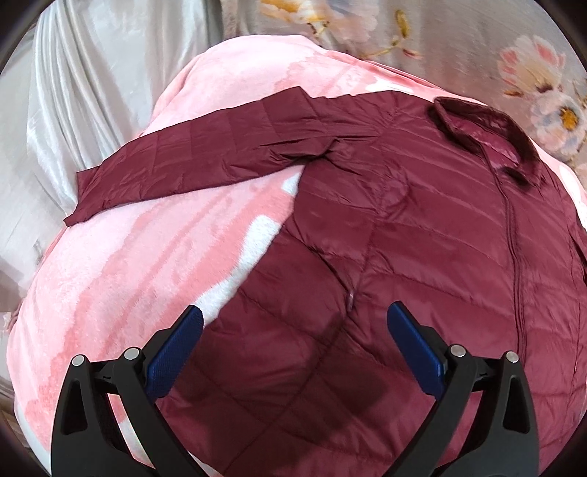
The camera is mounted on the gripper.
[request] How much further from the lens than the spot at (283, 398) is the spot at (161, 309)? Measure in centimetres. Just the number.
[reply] 4.9
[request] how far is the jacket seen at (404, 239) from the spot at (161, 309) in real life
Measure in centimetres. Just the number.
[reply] 20.9
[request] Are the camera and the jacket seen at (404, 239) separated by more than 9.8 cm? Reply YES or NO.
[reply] YES
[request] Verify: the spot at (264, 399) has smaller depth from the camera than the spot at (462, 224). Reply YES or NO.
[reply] YES
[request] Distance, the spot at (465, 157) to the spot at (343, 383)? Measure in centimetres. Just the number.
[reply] 32.2
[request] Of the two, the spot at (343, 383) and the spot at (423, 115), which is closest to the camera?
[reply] spot at (343, 383)
